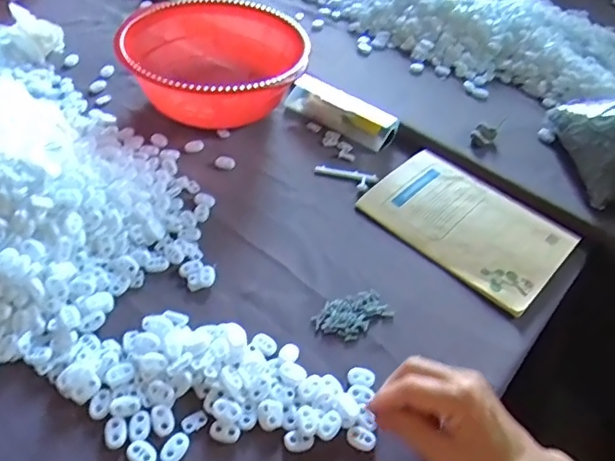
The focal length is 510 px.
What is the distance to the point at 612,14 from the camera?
1.226m

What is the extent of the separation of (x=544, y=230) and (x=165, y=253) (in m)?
0.413

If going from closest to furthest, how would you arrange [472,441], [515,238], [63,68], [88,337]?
[472,441], [88,337], [515,238], [63,68]

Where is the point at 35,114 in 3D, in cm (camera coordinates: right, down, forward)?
(-31.9, -13.5, 60.4)

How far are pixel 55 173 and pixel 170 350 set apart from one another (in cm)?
21.5

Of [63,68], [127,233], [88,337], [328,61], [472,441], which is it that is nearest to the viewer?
[472,441]

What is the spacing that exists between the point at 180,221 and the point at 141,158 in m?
0.113

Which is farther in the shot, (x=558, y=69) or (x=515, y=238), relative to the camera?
(x=558, y=69)

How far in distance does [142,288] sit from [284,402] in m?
0.177

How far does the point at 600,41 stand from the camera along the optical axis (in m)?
0.933

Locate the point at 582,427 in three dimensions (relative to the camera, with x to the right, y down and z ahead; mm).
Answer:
(387, 278, 725)

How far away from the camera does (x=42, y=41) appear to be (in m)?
0.737

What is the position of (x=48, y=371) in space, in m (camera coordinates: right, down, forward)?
(-0.208, 0.113, 0.413)

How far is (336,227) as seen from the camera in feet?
1.849

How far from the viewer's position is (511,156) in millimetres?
669

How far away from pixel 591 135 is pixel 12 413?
2.174 ft

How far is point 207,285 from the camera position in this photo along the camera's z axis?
1.598 feet

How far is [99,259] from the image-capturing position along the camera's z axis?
0.487 metres

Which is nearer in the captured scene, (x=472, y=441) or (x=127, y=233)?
(x=472, y=441)

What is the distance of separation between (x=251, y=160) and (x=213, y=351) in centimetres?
28.5

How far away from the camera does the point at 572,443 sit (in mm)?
736

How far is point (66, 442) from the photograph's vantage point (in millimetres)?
375
